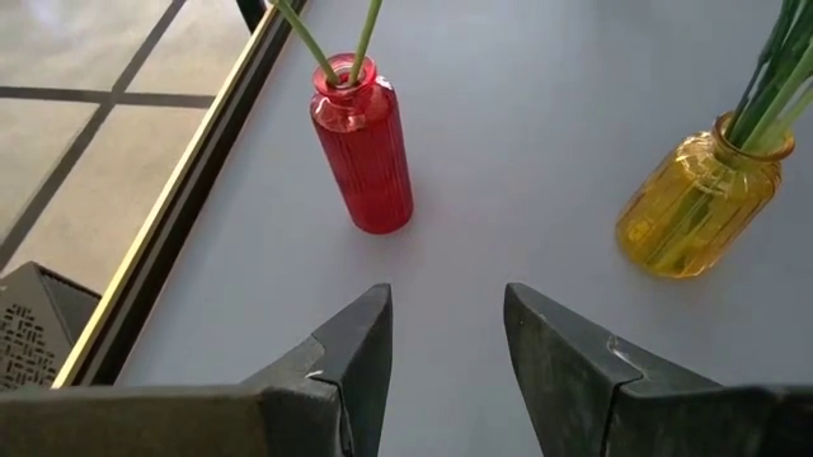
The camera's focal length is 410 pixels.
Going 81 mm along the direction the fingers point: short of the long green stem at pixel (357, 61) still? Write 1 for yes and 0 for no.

1

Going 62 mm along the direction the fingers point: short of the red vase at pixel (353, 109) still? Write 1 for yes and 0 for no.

1

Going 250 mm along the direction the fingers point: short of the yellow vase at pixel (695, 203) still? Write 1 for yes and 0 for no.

0

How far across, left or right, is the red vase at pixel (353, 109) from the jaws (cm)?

Left by 4.2 cm

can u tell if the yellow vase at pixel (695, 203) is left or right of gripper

Right

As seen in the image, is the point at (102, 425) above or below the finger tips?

Below

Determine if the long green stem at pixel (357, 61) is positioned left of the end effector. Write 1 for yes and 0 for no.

1

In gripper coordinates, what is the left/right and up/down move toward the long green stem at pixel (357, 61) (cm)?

Left by 3.8 cm and up by 6.6 cm

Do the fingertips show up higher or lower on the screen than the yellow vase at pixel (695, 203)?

Lower

